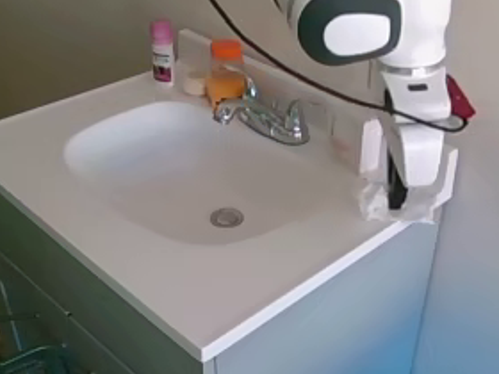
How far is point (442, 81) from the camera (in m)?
0.770
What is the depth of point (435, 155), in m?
0.769
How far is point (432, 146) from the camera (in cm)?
76.3
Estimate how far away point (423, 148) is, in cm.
76.3
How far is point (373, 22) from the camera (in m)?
0.702
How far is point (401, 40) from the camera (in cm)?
73.6
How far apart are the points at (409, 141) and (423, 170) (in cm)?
4.0
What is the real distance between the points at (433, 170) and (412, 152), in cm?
3.5
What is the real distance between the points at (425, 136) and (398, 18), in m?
0.129
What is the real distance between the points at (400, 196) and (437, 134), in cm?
15.7
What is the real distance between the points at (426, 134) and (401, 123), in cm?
3.0
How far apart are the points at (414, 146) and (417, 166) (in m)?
0.025
